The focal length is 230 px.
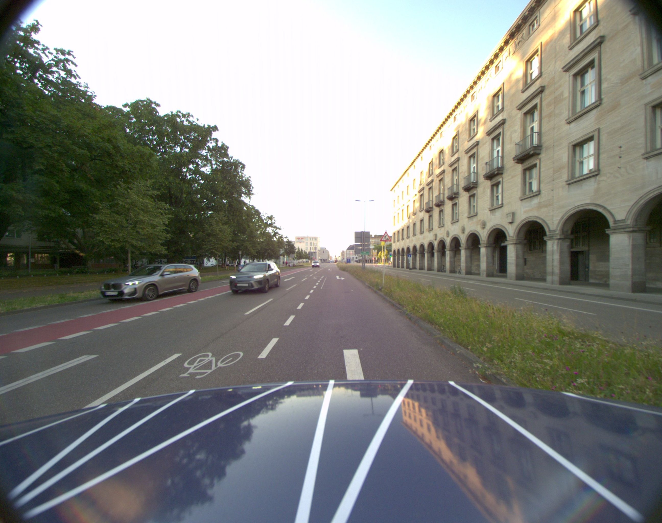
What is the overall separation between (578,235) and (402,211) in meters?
34.7

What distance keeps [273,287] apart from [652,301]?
18.2 meters

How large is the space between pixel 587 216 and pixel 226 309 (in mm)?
24132

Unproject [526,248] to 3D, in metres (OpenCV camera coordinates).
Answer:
(18.39, -1.50, 21.98)

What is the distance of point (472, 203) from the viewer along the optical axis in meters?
25.2

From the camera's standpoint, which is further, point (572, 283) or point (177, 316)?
point (572, 283)

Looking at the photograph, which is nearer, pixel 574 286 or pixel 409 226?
pixel 574 286

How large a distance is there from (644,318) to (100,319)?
1731 centimetres

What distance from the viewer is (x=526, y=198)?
17651mm

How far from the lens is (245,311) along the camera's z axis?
26.9ft

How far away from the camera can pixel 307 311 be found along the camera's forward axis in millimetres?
7843

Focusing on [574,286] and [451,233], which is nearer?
[574,286]

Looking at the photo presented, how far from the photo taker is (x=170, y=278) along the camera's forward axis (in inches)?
442

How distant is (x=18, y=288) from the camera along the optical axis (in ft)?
42.5

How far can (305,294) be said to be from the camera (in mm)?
11820

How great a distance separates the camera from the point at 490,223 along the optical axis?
71.7ft

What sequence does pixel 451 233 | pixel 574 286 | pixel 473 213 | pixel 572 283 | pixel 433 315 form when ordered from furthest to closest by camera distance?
pixel 451 233
pixel 473 213
pixel 572 283
pixel 574 286
pixel 433 315

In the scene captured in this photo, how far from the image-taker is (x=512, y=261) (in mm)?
19237

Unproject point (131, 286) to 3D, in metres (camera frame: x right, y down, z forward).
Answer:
(-8.23, 0.93, 9.51)

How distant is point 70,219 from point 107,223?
261cm

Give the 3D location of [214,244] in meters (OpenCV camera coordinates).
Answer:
(-12.07, -2.04, 23.91)

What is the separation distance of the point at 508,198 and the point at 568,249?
19.0ft

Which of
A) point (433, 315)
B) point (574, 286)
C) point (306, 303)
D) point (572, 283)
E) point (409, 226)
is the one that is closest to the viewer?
point (433, 315)
